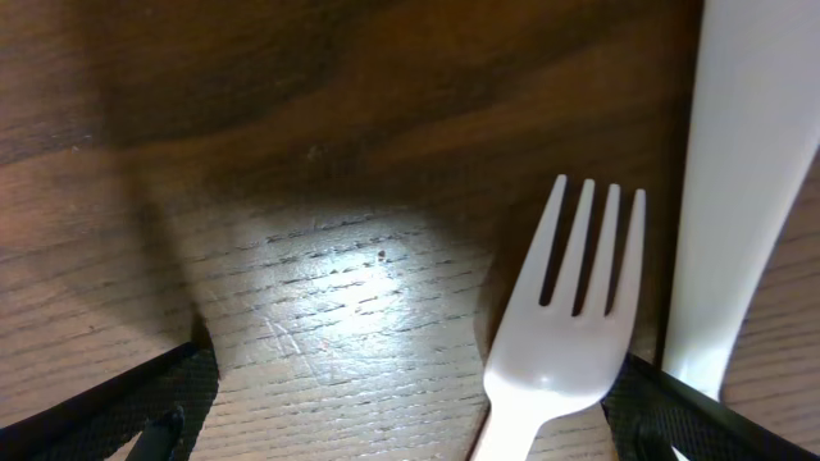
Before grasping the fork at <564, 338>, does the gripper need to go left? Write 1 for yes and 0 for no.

0

